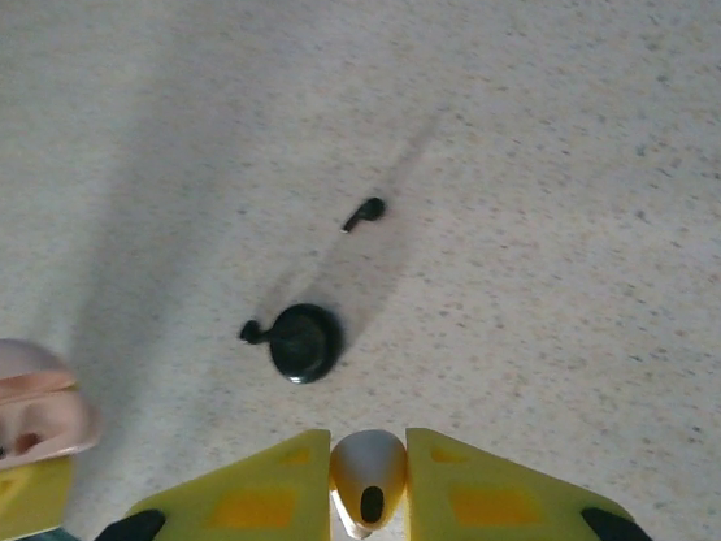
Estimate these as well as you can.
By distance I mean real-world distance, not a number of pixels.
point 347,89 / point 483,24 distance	0.09 metres.
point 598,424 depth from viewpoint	0.24 metres.
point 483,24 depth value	0.29 metres.
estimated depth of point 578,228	0.26 metres.
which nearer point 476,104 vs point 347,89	Point 476,104.
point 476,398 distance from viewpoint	0.27 metres.
